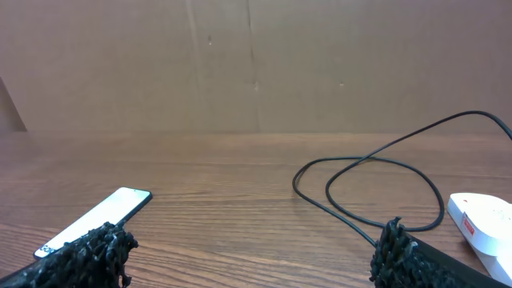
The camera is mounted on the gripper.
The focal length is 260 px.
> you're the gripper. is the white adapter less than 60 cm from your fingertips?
Yes
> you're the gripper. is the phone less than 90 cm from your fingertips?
Yes
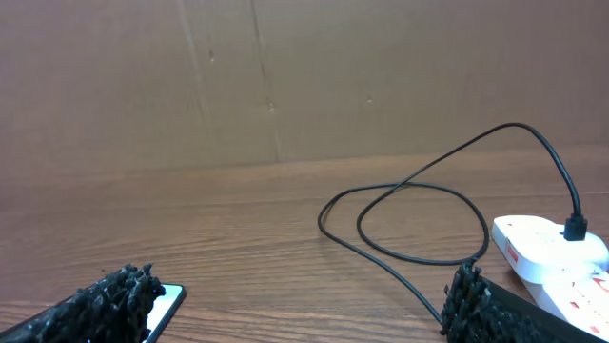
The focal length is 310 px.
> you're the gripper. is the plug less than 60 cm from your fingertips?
Yes
